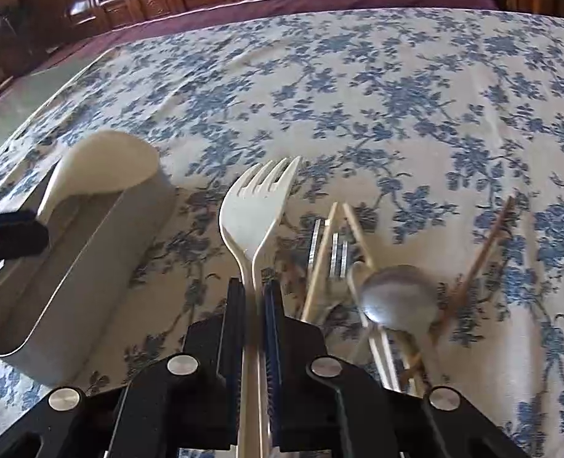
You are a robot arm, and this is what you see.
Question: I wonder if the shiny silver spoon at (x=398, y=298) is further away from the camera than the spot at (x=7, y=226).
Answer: Yes

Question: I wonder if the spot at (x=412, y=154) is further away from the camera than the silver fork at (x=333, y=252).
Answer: Yes

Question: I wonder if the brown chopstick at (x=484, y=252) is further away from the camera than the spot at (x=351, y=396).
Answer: Yes

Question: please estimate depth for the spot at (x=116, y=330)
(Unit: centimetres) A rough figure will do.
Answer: 25 cm

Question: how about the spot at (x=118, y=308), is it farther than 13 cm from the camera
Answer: Yes

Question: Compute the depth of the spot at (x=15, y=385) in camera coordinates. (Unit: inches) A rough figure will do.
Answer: 9 in

